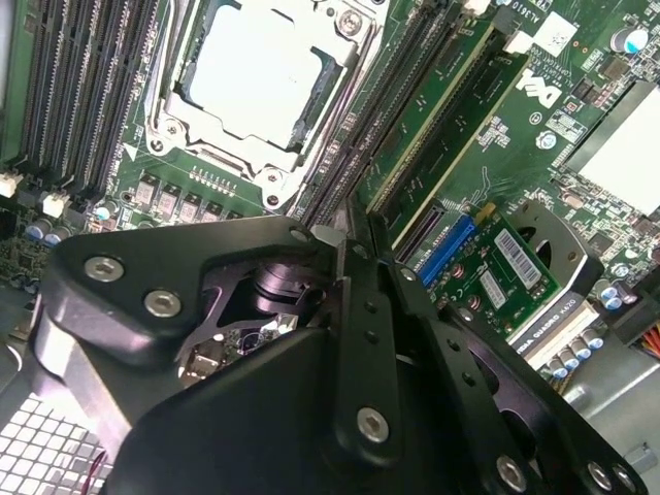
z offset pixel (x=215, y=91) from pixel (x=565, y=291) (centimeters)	2.8
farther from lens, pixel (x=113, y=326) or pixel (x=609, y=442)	pixel (x=609, y=442)
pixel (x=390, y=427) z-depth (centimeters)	6.6
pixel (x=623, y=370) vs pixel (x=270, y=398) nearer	pixel (x=270, y=398)
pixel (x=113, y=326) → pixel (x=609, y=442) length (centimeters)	25.5
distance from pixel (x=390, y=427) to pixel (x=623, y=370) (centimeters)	22.2
